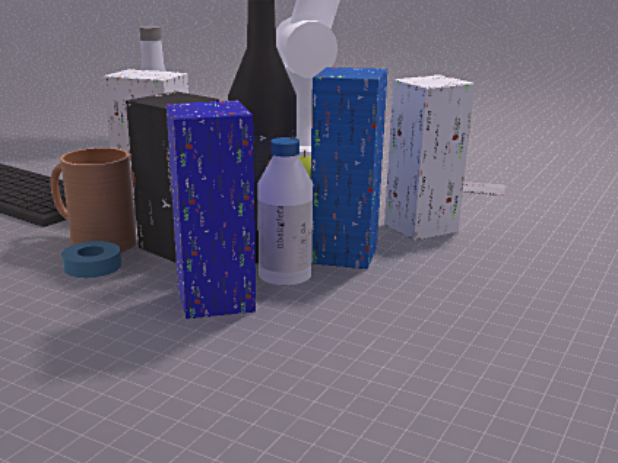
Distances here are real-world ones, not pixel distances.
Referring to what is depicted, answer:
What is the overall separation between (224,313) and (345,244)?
0.182m

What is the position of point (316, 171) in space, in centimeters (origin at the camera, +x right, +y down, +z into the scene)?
(0.8, -6.5, 85.6)

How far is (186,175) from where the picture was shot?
0.706 meters

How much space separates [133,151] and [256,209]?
160 mm

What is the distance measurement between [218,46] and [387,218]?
1873mm

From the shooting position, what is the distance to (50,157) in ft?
4.384

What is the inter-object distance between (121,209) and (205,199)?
22.7 centimetres

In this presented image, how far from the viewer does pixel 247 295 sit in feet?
2.508

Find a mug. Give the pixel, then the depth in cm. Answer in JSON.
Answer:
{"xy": [97, 196], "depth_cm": 88.6}

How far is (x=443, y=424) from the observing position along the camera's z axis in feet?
1.947

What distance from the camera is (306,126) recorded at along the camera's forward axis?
1260 mm

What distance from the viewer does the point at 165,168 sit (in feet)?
2.809

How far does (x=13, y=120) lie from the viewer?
63.44 inches

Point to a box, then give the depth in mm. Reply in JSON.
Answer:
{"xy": [346, 164], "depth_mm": 845}

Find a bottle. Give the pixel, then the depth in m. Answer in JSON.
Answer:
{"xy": [285, 216], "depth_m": 0.810}

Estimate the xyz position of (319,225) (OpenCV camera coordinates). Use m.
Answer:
(0.011, -0.006, 0.876)

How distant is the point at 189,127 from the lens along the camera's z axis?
693mm
